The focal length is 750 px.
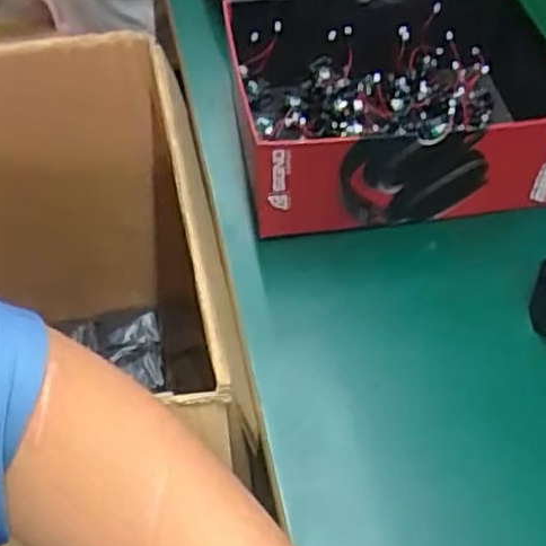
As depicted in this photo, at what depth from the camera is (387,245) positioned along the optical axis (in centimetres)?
56.5

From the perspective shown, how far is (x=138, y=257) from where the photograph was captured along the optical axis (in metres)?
0.771

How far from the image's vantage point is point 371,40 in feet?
2.066

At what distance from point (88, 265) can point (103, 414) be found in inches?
18.07

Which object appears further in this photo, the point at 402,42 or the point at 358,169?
the point at 402,42

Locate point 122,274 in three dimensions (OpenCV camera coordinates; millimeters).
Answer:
(-155, 2, 787)

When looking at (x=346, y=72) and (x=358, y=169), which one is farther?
(x=346, y=72)

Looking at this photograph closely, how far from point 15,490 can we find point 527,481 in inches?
11.37

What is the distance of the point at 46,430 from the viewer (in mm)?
328

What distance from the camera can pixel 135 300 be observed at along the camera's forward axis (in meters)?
0.835

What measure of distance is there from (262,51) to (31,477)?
0.421m

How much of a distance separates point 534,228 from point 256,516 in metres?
0.325

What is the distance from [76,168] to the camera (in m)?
0.705

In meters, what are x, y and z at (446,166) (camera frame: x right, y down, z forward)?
(0.121, -0.074, 0.526)

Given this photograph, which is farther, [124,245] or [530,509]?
[124,245]

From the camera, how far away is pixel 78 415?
1.096ft

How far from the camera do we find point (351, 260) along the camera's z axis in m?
0.556

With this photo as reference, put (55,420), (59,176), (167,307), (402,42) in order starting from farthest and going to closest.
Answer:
(167,307) > (59,176) > (402,42) > (55,420)

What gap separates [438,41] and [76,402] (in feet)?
1.515

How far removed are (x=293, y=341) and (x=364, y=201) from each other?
0.377ft

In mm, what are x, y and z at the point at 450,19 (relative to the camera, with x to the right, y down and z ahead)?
(148, -211, 631)

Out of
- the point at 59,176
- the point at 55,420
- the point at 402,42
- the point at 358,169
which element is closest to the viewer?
the point at 55,420

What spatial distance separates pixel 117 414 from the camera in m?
0.342
